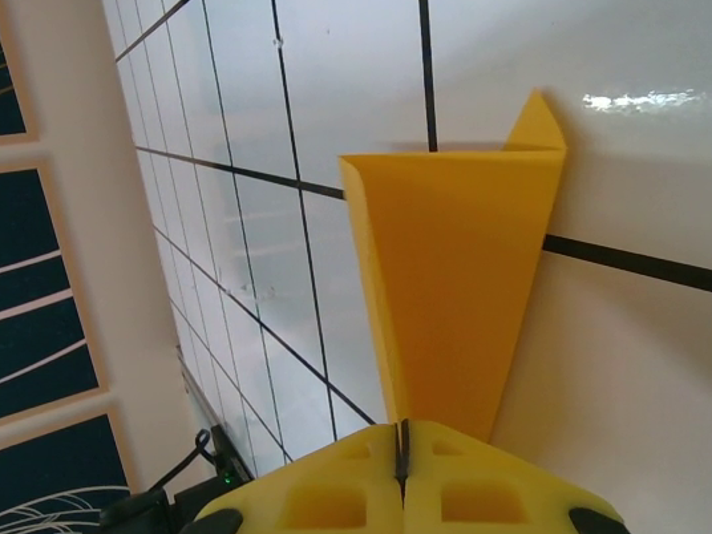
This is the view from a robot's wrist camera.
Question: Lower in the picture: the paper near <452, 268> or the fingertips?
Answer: The fingertips are lower in the picture.

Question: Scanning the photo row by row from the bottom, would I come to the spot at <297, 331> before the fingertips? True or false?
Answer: False.

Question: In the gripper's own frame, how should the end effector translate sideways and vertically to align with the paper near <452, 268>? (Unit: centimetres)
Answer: It's 1.1 centimetres to the right and 2.0 centimetres up.

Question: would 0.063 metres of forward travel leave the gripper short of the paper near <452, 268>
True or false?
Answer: false

